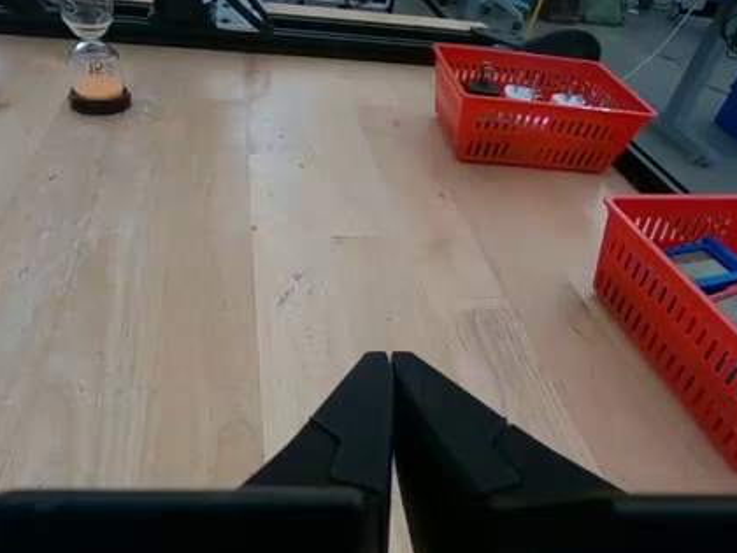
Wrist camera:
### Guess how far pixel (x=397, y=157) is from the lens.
445 millimeters

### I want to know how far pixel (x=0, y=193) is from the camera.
329 millimeters

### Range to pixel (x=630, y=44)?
3562 millimeters

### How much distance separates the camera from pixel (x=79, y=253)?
299 millimeters

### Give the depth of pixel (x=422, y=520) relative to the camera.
82 millimeters

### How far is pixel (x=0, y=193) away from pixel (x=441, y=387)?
341 millimeters

